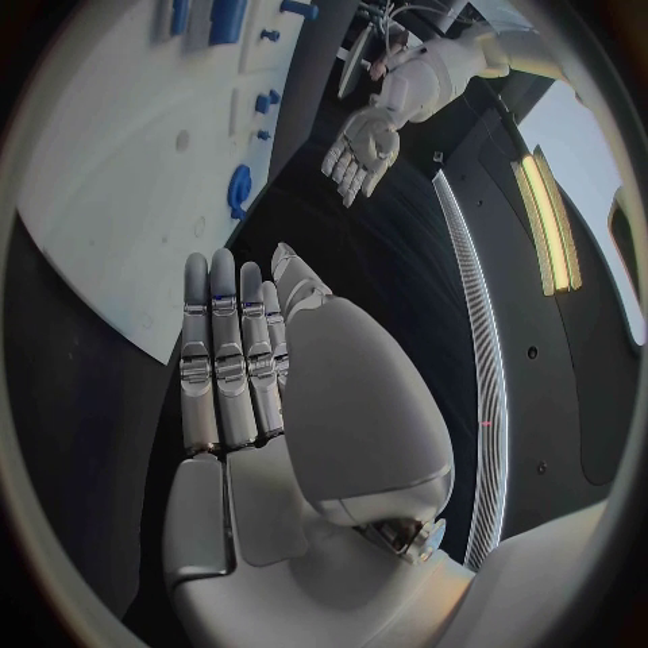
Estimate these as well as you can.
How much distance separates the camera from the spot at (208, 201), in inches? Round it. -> Roughly 7 inches.
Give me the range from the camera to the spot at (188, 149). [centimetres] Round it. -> Approximately 11 centimetres.
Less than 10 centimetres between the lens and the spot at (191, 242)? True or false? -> False.
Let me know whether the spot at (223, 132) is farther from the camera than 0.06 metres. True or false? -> True.
